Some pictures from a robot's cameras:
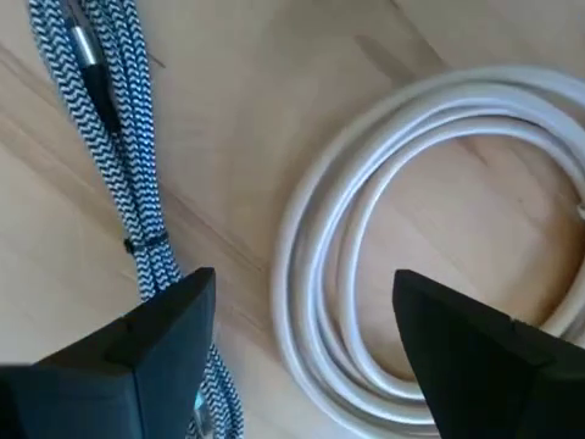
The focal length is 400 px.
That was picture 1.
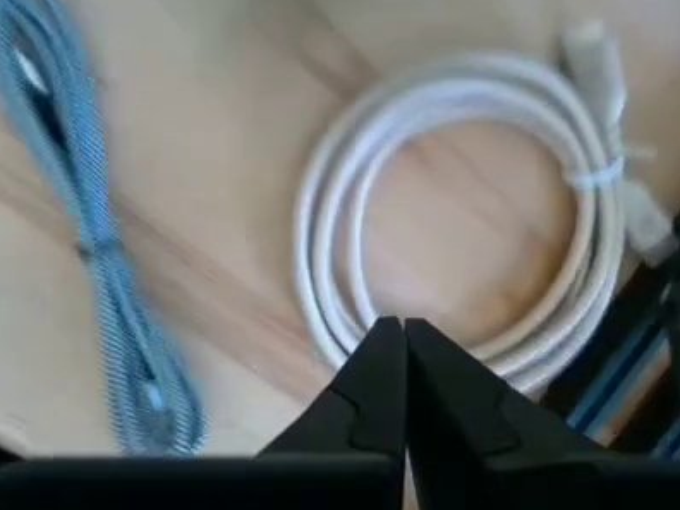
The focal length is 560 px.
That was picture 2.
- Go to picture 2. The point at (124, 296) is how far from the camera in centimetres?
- roughly 18.4 cm
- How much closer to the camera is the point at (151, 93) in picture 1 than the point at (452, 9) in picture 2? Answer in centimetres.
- 9.0 cm
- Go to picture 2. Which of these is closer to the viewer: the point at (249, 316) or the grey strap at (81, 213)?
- the grey strap at (81, 213)
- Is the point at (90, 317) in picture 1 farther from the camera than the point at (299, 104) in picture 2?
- no
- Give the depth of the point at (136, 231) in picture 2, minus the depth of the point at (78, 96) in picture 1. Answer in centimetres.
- 8.7 cm
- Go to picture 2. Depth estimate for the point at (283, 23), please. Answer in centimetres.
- roughly 18.9 cm
